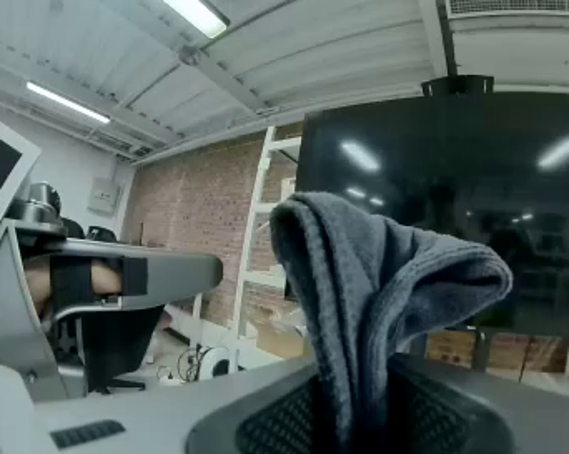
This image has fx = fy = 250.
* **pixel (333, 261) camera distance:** 3.4 in.
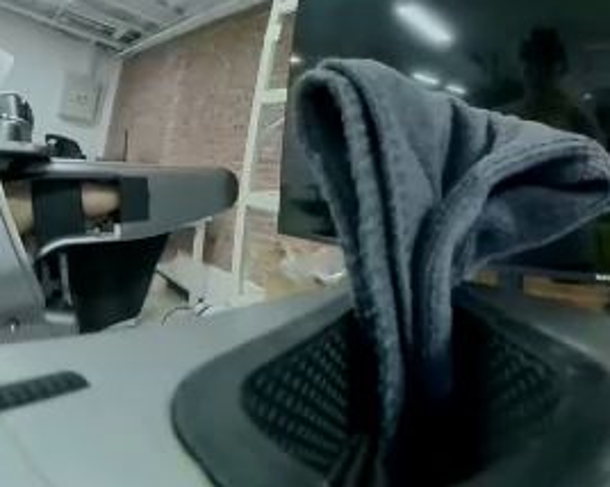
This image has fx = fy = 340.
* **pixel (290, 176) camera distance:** 28.4 in.
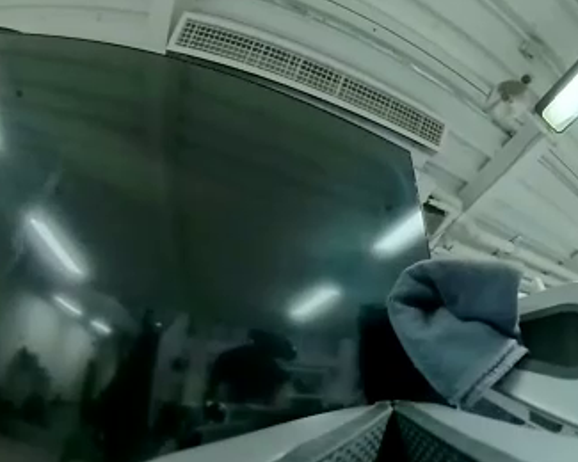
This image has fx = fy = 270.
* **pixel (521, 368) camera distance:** 3.7 in.
